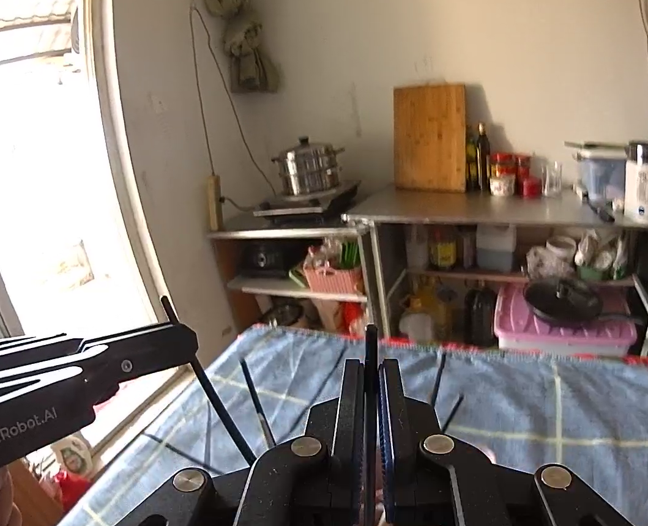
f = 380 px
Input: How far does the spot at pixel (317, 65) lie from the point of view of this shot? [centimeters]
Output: 157.0 centimeters
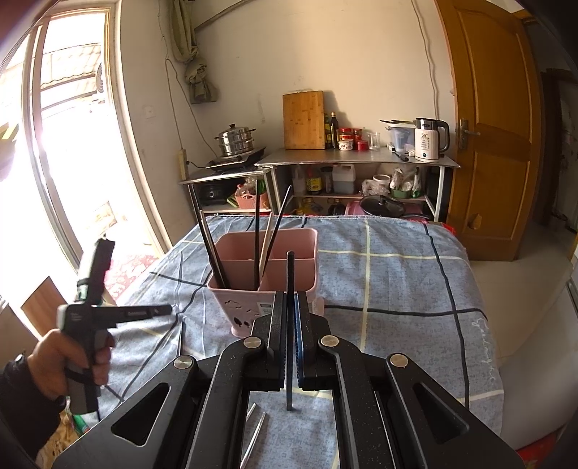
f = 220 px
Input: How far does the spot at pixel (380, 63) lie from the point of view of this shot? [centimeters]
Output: 104.9 centimeters
